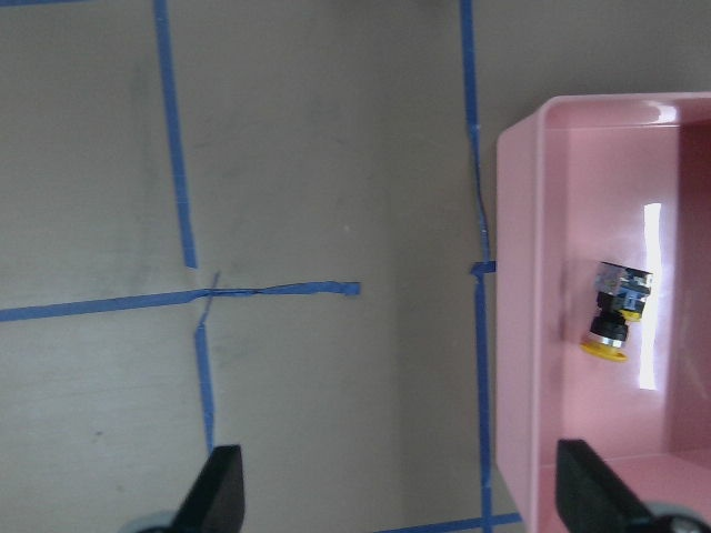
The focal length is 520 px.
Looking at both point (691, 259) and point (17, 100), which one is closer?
point (17, 100)

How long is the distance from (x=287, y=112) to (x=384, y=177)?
0.093 metres

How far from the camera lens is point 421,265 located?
0.435m

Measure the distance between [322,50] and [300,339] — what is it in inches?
9.21

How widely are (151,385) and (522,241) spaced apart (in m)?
0.319

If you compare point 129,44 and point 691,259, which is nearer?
point 129,44

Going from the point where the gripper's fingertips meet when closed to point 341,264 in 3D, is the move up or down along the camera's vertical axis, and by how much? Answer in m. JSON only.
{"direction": "up", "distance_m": 0.061}

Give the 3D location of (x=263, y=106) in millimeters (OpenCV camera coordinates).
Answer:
(-73, -128, 407)

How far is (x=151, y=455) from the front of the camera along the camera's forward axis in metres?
0.439

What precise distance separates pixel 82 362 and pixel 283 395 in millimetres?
167

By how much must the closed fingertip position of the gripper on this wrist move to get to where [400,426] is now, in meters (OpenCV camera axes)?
(0.026, 0.082, 0.294)

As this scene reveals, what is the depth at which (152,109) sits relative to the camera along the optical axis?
1.315 feet

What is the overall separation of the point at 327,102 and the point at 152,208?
163mm

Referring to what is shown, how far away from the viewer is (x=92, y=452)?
0.434 meters

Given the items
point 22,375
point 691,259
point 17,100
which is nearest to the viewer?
point 17,100

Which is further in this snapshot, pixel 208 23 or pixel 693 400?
pixel 693 400

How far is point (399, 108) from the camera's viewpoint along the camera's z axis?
1.363ft

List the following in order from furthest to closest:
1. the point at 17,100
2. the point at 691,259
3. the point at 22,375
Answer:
the point at 691,259, the point at 22,375, the point at 17,100

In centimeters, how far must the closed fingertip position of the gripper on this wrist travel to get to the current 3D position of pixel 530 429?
24.0

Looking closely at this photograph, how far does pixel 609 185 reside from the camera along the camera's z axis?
17.19 inches

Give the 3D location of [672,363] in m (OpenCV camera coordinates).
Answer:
(0.286, 0.086, 0.465)

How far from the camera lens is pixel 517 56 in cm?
41.7

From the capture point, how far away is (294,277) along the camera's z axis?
0.428m

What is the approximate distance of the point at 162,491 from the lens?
444mm

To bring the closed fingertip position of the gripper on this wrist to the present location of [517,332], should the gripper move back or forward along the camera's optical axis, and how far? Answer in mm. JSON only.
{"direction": "forward", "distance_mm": 230}

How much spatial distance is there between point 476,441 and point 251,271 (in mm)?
249

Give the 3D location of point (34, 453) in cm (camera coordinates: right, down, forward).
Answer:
(-27.0, 15.6, 43.0)
